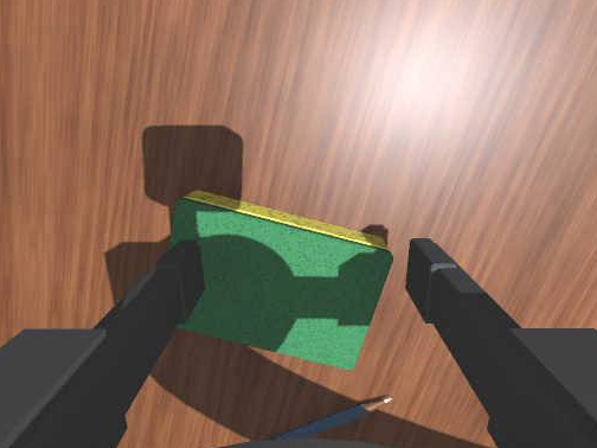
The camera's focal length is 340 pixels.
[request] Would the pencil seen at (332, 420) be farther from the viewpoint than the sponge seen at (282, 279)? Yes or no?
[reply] yes
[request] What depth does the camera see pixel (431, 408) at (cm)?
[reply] Its depth is about 22.2 cm.
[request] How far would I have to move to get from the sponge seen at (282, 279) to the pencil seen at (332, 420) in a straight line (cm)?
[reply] I'd say 11.7 cm.
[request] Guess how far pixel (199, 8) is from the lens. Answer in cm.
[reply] I'd say 16.3 cm.
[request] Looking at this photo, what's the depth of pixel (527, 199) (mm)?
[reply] Its depth is about 181 mm.
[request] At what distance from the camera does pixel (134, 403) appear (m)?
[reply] It's about 0.233 m away.
